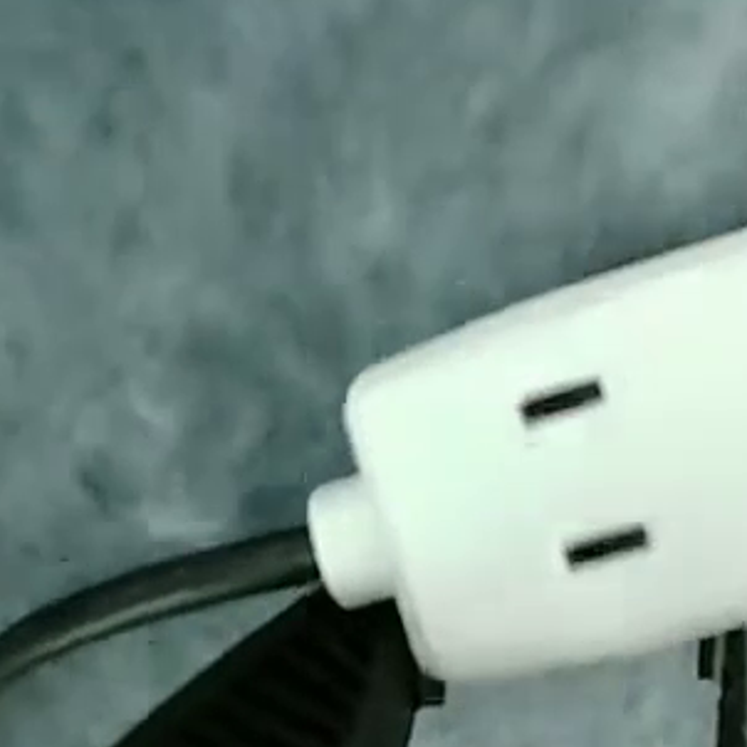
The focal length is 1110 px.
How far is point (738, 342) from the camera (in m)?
0.087
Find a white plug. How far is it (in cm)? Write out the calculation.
Pixel: (738, 429)
Edge pixels: (592, 279), (705, 633)
Apparent span = √((705 − 592)² + (633 − 279)²) = 372 px
Physical span ≈ 3.1 cm
Distance = focal length × physical span ÷ apparent span = 1110 × 3.1 ÷ 372 = 9.2 cm
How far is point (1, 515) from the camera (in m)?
0.110
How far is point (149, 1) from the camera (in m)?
0.083
